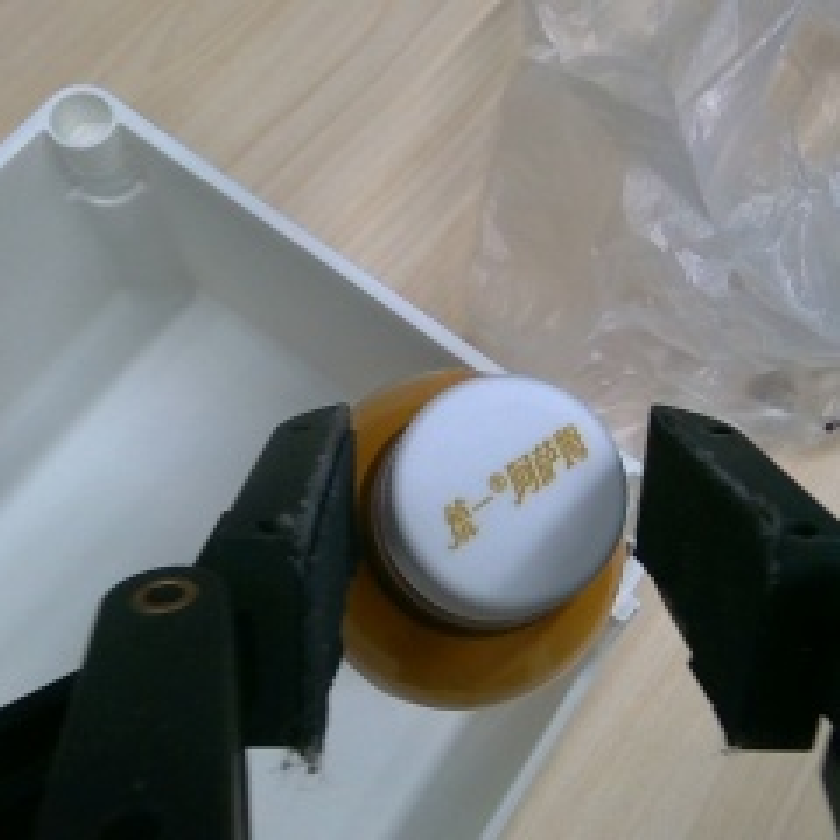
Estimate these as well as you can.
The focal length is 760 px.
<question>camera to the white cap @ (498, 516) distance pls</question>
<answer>0.088 m</answer>
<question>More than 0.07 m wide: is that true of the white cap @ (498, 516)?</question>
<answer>no</answer>
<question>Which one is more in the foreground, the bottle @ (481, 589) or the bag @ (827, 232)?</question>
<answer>the bottle</answer>
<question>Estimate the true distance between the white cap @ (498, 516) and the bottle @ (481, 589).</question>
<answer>0.009 m</answer>
